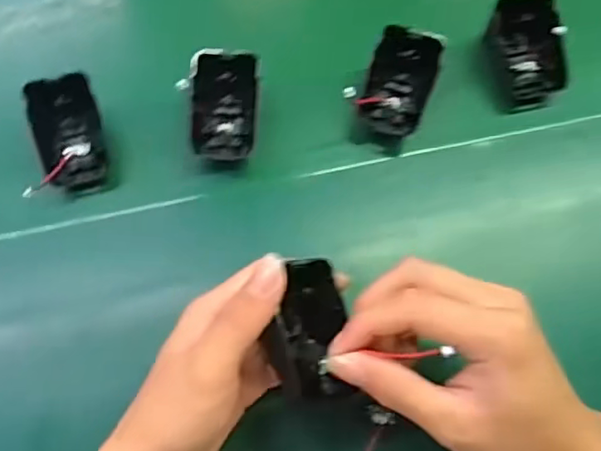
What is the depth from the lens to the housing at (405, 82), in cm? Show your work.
Opposite edges: (418, 31), (379, 136)
Real size parallel to the image plane: about 7.5 cm
Apparent size = sqrt((418 - 379)^2 + (136 - 31)^2) = 112 px
Focal length: about 600 px
Distance from the camera = focal length * real size / apparent size = 600 * 7.5 / 112 = 40.2 cm
